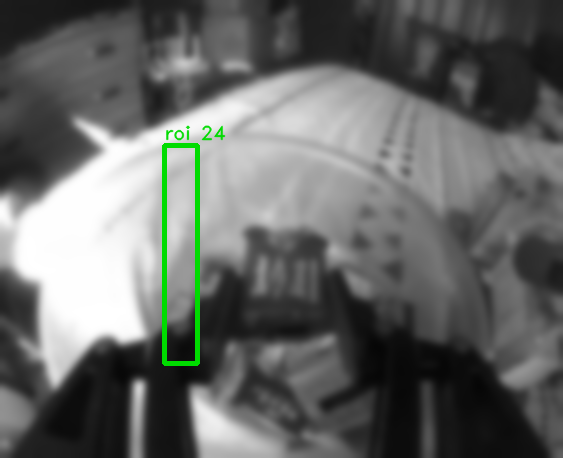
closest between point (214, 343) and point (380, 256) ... point (214, 343)
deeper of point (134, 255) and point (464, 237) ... point (464, 237)
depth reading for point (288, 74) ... 34.6 in
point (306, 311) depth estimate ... 4.2 in
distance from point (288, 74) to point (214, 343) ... 40.0 in
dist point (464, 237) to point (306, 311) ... 17.1 in
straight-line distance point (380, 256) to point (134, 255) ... 11.8 in
